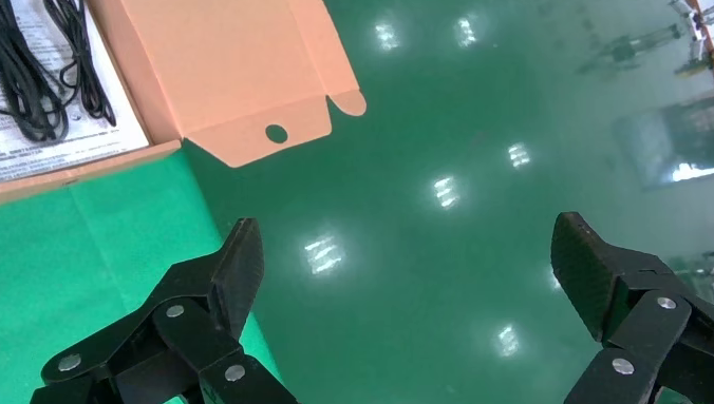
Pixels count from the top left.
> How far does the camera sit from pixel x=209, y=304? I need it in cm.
11
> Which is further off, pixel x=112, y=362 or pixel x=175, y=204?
pixel x=175, y=204
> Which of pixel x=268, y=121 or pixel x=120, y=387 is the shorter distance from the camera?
pixel x=120, y=387
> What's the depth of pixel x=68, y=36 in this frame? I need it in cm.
43
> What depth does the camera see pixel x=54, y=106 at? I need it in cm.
41
